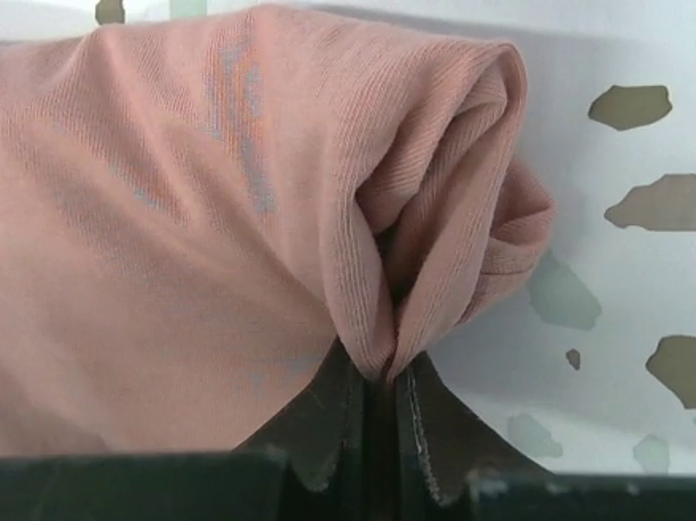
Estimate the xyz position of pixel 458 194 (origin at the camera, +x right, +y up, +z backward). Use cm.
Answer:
(2.0, 1.2, -11.4)

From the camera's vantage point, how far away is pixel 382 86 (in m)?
0.103

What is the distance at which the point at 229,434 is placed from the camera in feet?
0.537

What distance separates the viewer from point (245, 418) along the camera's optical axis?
0.160 metres

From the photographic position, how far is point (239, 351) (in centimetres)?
15.4

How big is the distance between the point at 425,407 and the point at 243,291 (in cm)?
6.4

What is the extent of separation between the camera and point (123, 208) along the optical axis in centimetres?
14.4

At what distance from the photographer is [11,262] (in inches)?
6.25

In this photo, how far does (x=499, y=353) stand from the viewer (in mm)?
143

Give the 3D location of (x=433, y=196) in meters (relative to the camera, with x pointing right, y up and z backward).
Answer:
(0.016, 0.012, -0.114)

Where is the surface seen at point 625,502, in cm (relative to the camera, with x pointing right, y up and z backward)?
(1.4, -1.2, -3.1)

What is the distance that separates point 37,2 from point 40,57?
0.019 metres

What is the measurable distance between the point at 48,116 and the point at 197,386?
0.072 meters

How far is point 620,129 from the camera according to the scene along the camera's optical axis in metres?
0.114

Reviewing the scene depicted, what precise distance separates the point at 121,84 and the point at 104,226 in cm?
3.2

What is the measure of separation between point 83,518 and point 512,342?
12.0 cm

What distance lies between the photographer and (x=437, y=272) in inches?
4.42

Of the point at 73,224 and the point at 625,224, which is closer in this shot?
the point at 625,224

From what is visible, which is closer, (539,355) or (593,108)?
(593,108)

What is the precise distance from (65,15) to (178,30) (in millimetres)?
40

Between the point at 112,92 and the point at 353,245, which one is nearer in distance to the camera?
the point at 353,245
